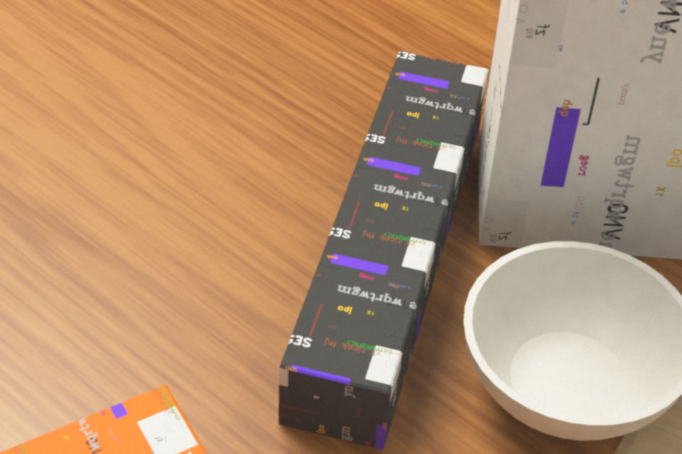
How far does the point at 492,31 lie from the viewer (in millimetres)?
690

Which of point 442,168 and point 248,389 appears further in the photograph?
point 442,168

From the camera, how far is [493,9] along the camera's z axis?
701 mm

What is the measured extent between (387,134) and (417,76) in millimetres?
39

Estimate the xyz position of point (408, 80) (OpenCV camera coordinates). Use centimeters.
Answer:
(2.9, -6.3, 60.7)

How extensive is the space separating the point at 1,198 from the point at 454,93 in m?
0.198

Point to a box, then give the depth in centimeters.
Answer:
(382, 255), 53.7 centimeters

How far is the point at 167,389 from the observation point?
1.597 ft

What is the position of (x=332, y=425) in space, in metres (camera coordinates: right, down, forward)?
(-0.003, 0.073, 0.515)

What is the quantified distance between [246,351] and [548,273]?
0.122 metres

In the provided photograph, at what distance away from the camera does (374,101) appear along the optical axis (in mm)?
651

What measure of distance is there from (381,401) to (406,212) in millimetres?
88

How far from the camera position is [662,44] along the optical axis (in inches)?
19.99

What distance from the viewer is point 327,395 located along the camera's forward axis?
0.503 meters

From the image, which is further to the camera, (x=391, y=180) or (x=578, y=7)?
(x=391, y=180)

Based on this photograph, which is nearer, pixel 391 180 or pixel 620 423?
pixel 620 423

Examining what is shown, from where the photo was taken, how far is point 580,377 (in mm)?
540

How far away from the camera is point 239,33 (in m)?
0.681
